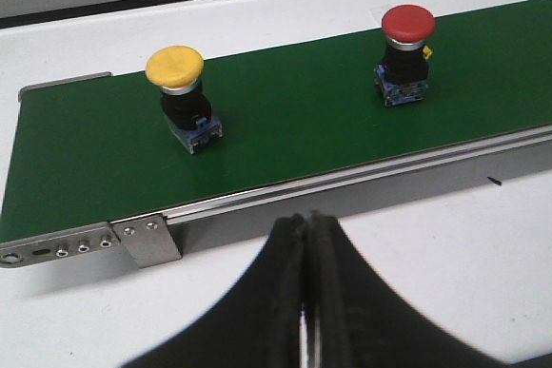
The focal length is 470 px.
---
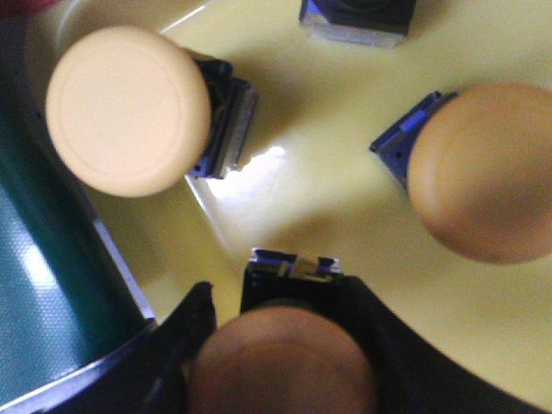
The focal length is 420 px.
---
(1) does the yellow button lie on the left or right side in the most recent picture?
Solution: Left
